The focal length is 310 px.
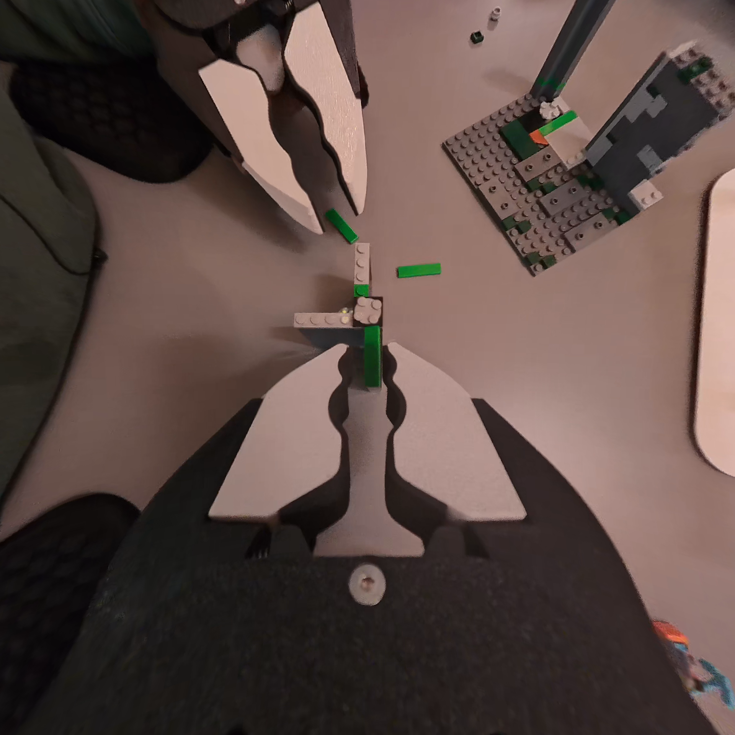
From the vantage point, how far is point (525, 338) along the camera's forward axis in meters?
0.224

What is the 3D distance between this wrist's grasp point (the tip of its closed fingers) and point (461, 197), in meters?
0.172

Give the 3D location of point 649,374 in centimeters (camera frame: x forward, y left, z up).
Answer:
(21.7, -19.8, -0.5)

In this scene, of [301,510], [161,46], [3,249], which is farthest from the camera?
[3,249]

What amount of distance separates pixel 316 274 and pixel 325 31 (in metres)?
0.128

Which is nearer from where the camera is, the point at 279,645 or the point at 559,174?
the point at 279,645

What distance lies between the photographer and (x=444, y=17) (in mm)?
258

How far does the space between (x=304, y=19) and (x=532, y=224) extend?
0.183 metres

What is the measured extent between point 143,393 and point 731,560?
41.9 centimetres

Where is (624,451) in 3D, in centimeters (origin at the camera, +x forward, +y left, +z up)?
(21.1, -17.6, -5.8)

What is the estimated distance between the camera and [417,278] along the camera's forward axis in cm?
23.3

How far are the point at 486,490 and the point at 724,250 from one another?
29.7 centimetres

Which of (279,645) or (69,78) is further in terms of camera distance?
(69,78)

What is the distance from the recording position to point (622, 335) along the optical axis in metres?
0.221

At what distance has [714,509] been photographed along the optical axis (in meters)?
0.204

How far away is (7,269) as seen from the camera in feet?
0.617

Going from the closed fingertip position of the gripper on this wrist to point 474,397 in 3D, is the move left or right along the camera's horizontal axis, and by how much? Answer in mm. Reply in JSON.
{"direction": "right", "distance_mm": 77}

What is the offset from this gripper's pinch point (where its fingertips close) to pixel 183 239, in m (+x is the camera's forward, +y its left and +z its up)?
(0.101, 0.146, 0.093)

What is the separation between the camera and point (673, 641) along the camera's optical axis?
0.185 meters

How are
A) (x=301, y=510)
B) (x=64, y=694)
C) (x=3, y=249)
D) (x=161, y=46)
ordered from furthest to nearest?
1. (x=3, y=249)
2. (x=161, y=46)
3. (x=301, y=510)
4. (x=64, y=694)

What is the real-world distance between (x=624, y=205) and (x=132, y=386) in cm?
38.8

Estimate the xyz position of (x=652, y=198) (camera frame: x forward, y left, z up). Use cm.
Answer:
(21.5, -19.8, 11.8)

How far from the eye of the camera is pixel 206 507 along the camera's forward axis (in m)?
0.065

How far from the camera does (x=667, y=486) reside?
0.207 m

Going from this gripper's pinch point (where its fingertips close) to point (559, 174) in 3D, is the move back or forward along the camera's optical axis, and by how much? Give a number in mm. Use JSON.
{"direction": "forward", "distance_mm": 89}

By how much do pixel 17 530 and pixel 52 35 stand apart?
355 millimetres

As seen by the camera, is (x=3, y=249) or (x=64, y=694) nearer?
(x=64, y=694)
